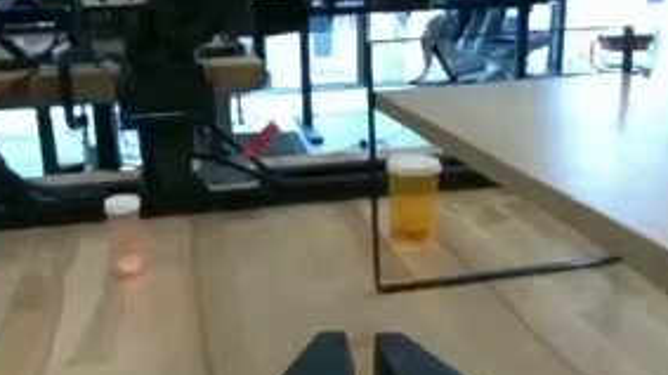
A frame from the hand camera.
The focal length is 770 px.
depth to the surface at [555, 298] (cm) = 54.3
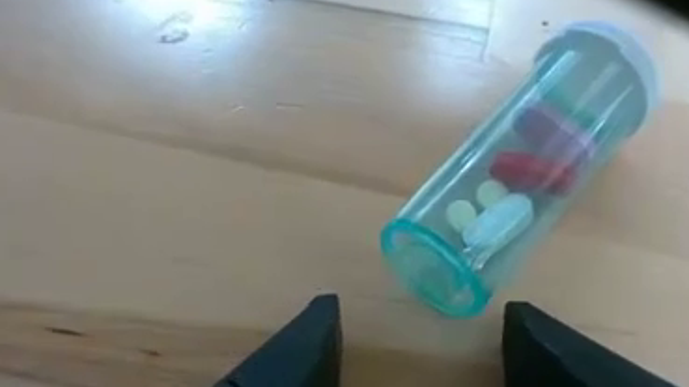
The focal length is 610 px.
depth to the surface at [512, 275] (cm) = 10.5
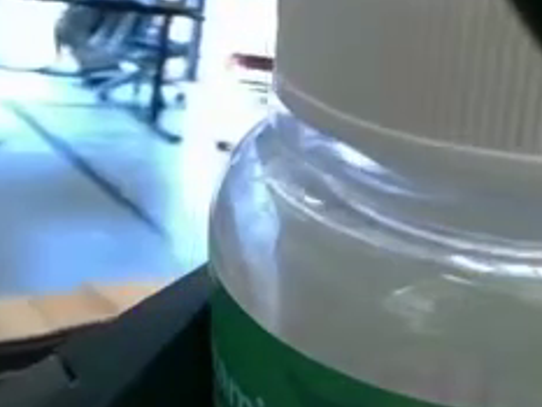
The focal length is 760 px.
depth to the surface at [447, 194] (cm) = 6.3
